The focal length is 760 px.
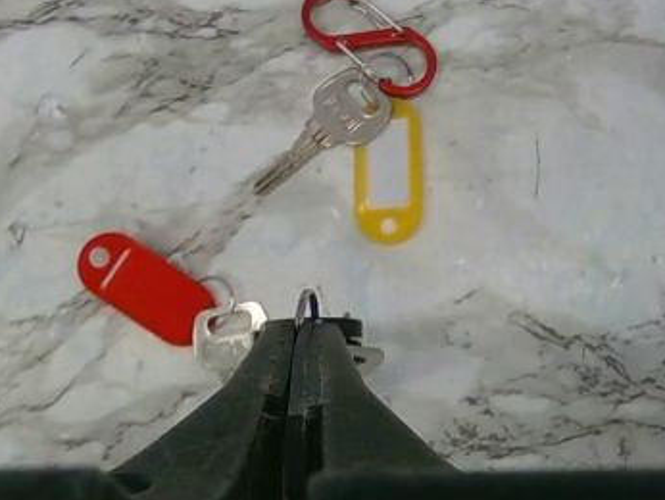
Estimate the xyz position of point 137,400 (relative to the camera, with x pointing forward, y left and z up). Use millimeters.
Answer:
(248, 64, -49)

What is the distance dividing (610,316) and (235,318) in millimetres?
120

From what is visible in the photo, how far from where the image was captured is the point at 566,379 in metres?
0.237

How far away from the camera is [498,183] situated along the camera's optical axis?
0.808 ft

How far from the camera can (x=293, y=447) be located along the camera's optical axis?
0.087 meters

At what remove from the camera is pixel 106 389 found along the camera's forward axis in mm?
249

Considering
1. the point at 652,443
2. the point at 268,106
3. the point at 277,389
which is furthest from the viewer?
the point at 268,106

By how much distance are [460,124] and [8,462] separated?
7.34 inches

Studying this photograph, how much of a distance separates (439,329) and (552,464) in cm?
5.4

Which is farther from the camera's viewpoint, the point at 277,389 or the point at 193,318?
the point at 193,318

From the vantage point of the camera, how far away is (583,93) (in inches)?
9.75

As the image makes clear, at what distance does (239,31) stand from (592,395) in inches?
6.59

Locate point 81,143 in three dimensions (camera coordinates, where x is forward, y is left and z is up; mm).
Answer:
(261, 87, 37)

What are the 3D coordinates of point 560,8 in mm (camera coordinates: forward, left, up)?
(252, -76, 81)

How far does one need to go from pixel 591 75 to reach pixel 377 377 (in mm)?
121

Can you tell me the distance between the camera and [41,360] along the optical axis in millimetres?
253

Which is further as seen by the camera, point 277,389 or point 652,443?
point 652,443

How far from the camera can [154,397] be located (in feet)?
0.813

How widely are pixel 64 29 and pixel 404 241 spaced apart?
0.142 metres

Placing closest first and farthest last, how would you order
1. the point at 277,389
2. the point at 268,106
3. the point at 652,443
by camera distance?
the point at 277,389, the point at 652,443, the point at 268,106

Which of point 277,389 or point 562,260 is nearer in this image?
point 277,389

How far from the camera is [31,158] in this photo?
262mm

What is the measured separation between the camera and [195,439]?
8.8cm
